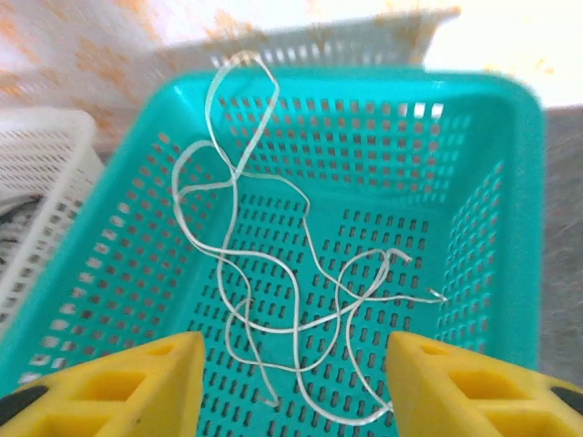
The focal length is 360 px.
[request] fingertips to the white basket at 49,159 under 70 cm? Write 1 for yes and 0 for no.
[reply] 1
[request] Which way should the end effector shift to line up with the teal basket at 420,163, left or right?
[reply] right
[request] Can you tell how far the teal basket at 420,163 is from the camera, in cm?
[reply] 25.3
